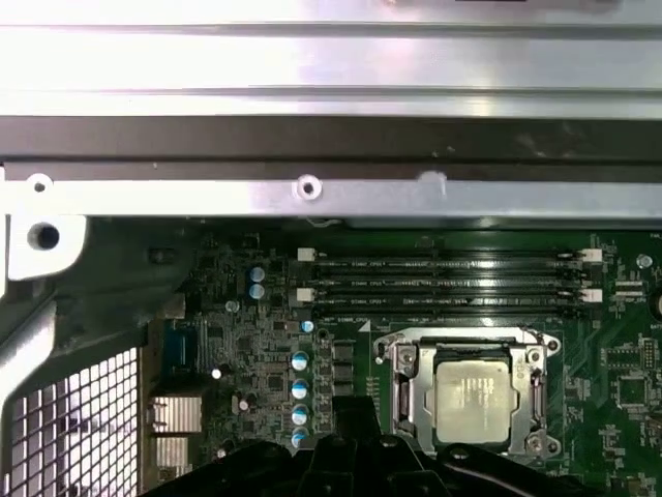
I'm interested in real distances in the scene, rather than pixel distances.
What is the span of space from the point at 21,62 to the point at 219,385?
228mm

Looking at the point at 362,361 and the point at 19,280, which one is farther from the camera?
the point at 362,361

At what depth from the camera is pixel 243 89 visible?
0.820ft

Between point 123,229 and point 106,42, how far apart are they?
197 mm

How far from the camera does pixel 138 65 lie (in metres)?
0.248

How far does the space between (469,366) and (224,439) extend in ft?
0.449

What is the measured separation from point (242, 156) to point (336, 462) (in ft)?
0.245

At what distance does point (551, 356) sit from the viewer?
0.738ft

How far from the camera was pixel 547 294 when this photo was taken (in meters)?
0.222

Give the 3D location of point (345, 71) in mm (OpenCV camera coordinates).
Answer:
(10, -111, 251)

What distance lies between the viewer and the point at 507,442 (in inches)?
8.51

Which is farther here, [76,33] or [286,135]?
[76,33]

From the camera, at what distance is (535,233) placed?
223mm

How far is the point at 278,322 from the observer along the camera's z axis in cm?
22.3

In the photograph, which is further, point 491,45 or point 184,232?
point 491,45

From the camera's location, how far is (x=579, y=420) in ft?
0.734

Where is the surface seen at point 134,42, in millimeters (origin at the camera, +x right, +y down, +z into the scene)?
(-118, -128, 248)

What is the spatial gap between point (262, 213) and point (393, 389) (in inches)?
6.69

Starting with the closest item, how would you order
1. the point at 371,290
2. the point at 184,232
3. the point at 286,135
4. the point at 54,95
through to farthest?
the point at 286,135
the point at 184,232
the point at 371,290
the point at 54,95

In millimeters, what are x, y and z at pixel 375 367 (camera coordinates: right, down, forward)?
(26, 62, 223)

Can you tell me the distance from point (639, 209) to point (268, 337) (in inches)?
7.15

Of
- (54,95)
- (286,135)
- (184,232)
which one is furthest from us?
(54,95)

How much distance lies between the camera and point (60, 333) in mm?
92
